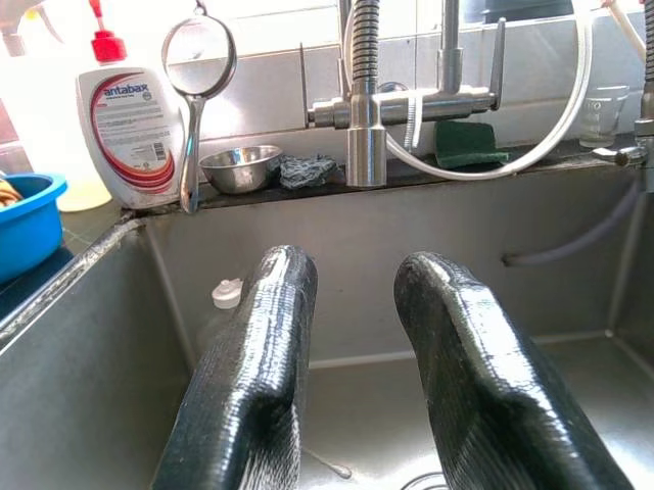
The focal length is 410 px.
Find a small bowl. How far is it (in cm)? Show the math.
Pixel: (239, 170)
Endpoints: (205, 175), (275, 166)
Size in the image = √((275 − 205)² + (175 − 166)²) = 71 px
Physical size ≈ 7.0 cm
Distance from the camera = focal length × physical size ÷ size in the image = 410 × 7.0 ÷ 71 = 40.4 cm
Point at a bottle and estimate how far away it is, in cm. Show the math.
Pixel: (130, 114)
Endpoints: (109, 31), (153, 206)
Size in the image = √((153 − 109)² + (206 − 31)²) = 180 px
Physical size ≈ 16.3 cm
Distance from the camera = focal length × physical size ÷ size in the image = 410 × 16.3 ÷ 180 = 37.1 cm
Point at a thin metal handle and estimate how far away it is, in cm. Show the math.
Pixel: (196, 102)
Endpoints: (188, 213), (195, 97)
Size in the image = √((195 − 188)² + (213 − 97)²) = 116 px
Physical size ≈ 11.6 cm
Distance from the camera = focal length × physical size ÷ size in the image = 410 × 11.6 ÷ 116 = 41.0 cm
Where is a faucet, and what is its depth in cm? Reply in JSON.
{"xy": [362, 111], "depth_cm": 22.6}
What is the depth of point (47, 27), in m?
0.37
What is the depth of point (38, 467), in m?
0.24
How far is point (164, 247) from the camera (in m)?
0.43
